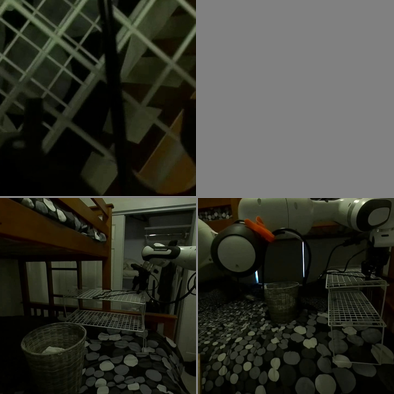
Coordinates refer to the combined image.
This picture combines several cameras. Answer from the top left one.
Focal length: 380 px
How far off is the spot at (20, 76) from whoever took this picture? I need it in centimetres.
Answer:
50.4 cm
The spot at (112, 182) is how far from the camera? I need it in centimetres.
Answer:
51.4 cm
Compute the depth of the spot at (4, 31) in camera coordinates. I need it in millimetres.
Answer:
487 mm
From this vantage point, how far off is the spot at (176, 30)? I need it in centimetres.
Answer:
60.7 cm
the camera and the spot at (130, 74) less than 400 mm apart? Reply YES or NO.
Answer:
NO
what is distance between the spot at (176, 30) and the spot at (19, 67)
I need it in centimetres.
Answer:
26.3 cm
